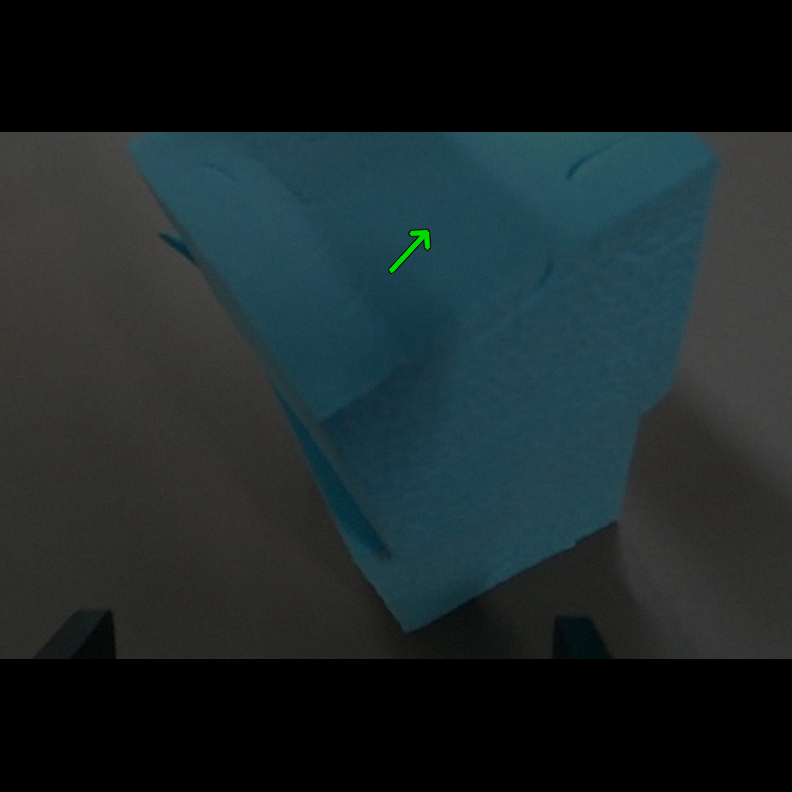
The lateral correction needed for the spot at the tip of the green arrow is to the right.
